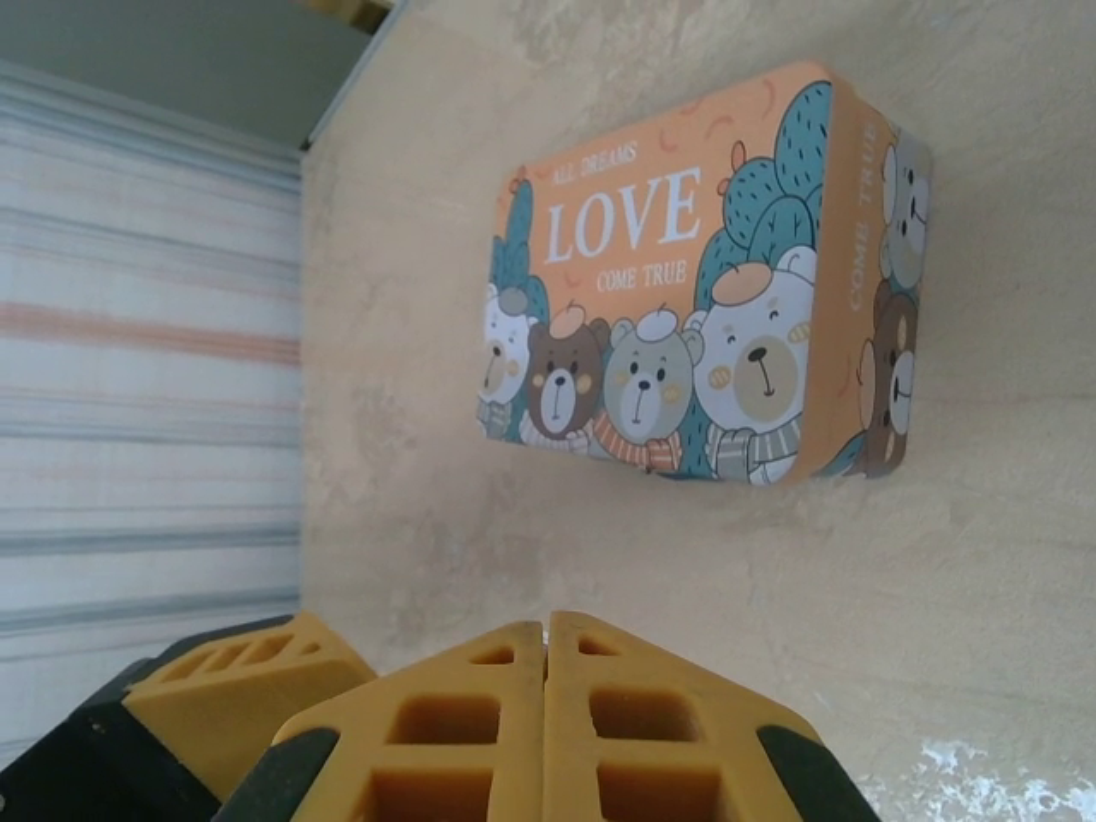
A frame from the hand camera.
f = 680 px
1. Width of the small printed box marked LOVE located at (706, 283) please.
Close to 12.9 centimeters.
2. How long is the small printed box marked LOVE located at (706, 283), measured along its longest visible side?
I'd guess 18.4 centimeters.
